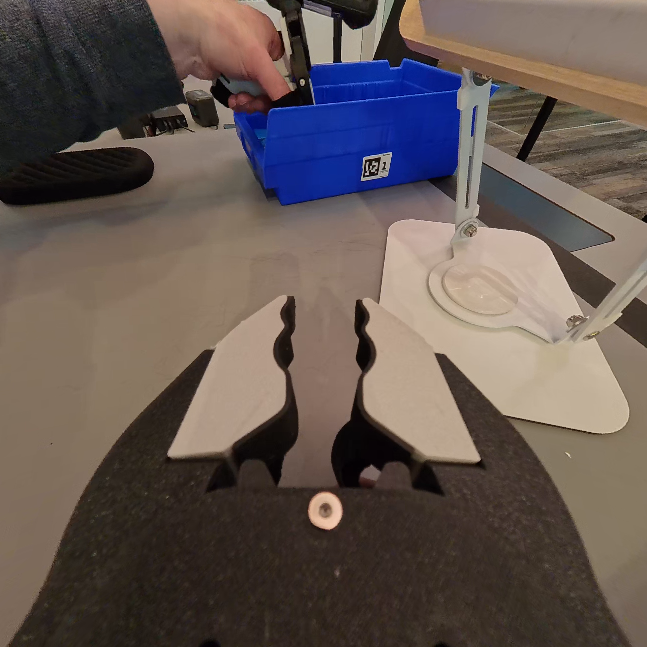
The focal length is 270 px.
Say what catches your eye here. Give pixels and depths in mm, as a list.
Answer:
- white stand (490, 367): 198 mm
- square sticker (376, 166): 350 mm
- blue bin (350, 147): 317 mm
- black armrest (77, 171): 368 mm
- grey table (140, 280): 262 mm

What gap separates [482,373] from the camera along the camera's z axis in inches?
7.67

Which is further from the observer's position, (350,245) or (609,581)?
(350,245)

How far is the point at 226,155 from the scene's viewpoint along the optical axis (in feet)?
1.496

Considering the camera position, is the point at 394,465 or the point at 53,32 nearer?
the point at 394,465

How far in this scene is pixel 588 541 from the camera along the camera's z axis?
13.8 cm

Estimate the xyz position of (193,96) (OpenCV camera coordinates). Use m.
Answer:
(-0.311, -0.544, 0.651)

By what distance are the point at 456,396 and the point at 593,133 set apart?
4046 mm

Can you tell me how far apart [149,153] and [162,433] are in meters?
0.568

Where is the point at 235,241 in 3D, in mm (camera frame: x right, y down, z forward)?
(-98, -91, 301)

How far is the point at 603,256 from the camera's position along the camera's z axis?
0.284m

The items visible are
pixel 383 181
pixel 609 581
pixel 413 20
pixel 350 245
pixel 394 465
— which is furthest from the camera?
pixel 383 181

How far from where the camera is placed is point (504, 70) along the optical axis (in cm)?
13.4

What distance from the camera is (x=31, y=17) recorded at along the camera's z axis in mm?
204

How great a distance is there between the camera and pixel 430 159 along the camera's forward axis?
0.368 meters

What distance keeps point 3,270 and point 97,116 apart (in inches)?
7.00

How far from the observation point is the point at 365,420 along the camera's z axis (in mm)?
70

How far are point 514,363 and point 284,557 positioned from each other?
8.46 inches
